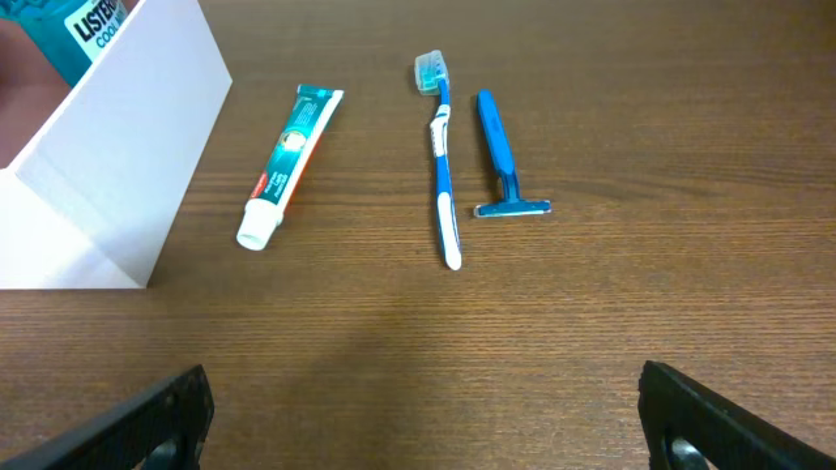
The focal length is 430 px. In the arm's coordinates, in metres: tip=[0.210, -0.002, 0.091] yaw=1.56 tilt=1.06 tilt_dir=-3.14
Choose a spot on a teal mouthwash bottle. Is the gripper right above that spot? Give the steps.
Teal mouthwash bottle: pixel (71, 26)
Going straight down, the gripper lands at: (422, 462)
Gap right in the image ≈ -0.175 m
Gap up in the image ≈ 0.182 m
Image right, in the arm's axes = (cos(yaw), sin(yaw)) = (cos(1.56), sin(1.56)) = (0.011, 1.000)
Image up, in the arm's axes = (-sin(yaw), cos(yaw)) = (-1.000, 0.011)
Move = gap right × image right + gap up × image up = -0.175 × (0.011, 1.000) + 0.182 × (-1.000, 0.011) = (-0.184, -0.173) m
Goal = tip + move = (0.210, -0.002) + (-0.184, -0.173) = (0.026, -0.175) m
Distance to move = √((-0.184)² + (-0.173)²) = 0.253 m
Lined up (within 0.02 m)? 0.253 ≥ 0.02, so no
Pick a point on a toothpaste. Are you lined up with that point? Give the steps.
Toothpaste: pixel (318, 99)
Going straight down, the gripper lands at: (422, 462)
Gap right in the image ≈ -0.075 m
Gap up in the image ≈ 0.234 m
Image right, in the arm's axes = (cos(yaw), sin(yaw)) = (cos(1.56), sin(1.56)) = (0.011, 1.000)
Image up, in the arm's axes = (-sin(yaw), cos(yaw)) = (-1.000, 0.011)
Move = gap right × image right + gap up × image up = -0.075 × (0.011, 1.000) + 0.234 × (-1.000, 0.011) = (-0.235, -0.072) m
Goal = tip + move = (0.210, -0.002) + (-0.235, -0.072) = (-0.025, -0.074) m
Distance to move = √((-0.235)² + (-0.072)²) = 0.246 m
Lined up (within 0.02 m)? 0.246 ≥ 0.02, so no
